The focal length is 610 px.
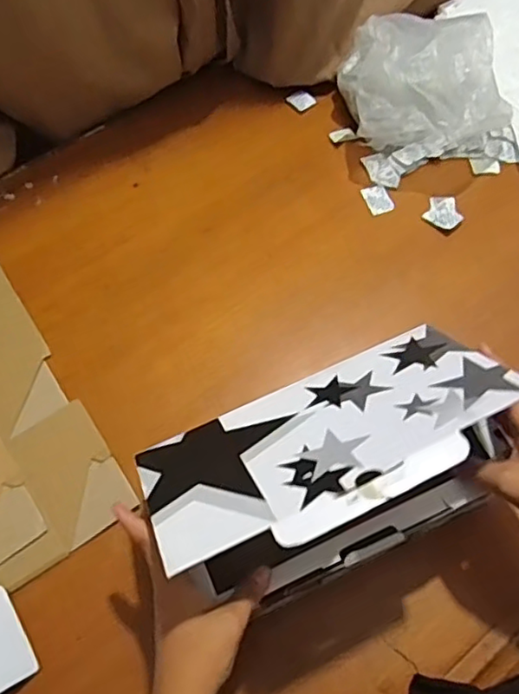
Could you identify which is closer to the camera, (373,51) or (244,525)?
(244,525)

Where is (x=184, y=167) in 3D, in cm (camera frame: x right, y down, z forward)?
(-9.4, -22.3, 75.0)

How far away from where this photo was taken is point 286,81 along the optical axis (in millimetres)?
803

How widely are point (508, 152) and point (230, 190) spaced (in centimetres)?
35.0

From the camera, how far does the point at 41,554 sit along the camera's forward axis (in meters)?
0.551

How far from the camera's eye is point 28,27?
619 mm

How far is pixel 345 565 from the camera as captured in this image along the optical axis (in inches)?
17.66

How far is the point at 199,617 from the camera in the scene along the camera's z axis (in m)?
0.400

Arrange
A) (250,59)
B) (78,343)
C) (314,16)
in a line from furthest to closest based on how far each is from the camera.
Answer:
1. (250,59)
2. (314,16)
3. (78,343)

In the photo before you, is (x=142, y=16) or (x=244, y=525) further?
(x=142, y=16)

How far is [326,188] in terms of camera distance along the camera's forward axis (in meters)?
0.742

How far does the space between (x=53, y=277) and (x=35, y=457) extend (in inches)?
8.29

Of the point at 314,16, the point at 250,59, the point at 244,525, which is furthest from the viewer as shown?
the point at 250,59

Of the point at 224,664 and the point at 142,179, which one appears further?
the point at 142,179

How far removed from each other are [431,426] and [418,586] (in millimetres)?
192

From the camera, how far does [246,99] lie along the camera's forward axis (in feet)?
2.681

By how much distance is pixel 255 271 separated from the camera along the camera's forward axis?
685 mm

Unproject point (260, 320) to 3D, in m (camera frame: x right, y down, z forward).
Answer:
(0.001, -0.029, 0.665)

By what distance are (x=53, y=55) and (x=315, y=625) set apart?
2.087ft

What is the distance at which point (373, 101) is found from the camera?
2.277ft

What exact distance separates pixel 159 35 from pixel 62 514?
558 millimetres

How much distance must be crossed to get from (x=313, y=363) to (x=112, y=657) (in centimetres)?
33.3

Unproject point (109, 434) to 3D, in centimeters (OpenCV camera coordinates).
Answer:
(-15.0, 8.7, 60.7)
